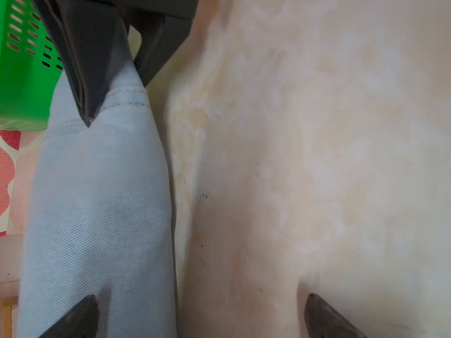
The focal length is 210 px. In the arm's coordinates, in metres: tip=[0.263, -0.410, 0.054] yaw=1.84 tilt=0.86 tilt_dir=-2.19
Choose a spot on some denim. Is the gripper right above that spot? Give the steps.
Denim: at (99, 202)
Going straight down, the gripper lands at: (240, 284)
Gap right in the picture ≈ -0.048 m
Gap up in the picture ≈ 0.043 m
Picture right, in the arm's axes = (cos(yaw), sin(yaw)) = (cos(1.84), sin(1.84)) = (-0.266, 0.964)
Picture up, in the arm's axes = (-sin(yaw), cos(yaw)) = (-0.964, -0.266)
Move = gap right × picture right + gap up × picture up = -0.048 × (-0.266, 0.964) + 0.043 × (-0.964, -0.266) = (-0.029, -0.058) m
Target = tip + move = (0.263, -0.410) + (-0.029, -0.058) = (0.234, -0.468) m
Distance to move = √((-0.029)² + (-0.058)²) = 0.065 m
Lined up (within 0.02 m)? 0.065 ≥ 0.02, so no
